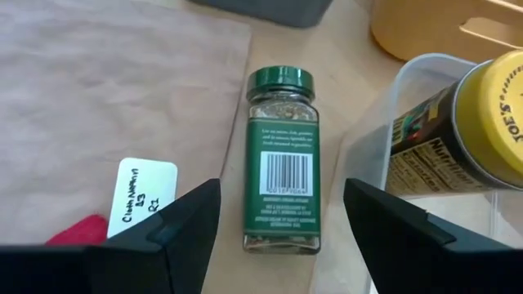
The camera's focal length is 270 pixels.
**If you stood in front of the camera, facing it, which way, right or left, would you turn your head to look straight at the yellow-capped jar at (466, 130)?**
left

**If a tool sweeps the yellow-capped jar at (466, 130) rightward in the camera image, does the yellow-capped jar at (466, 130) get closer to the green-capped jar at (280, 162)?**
no

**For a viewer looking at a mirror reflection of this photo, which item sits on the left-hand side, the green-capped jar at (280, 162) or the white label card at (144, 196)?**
the green-capped jar

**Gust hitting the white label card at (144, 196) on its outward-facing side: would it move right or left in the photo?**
right

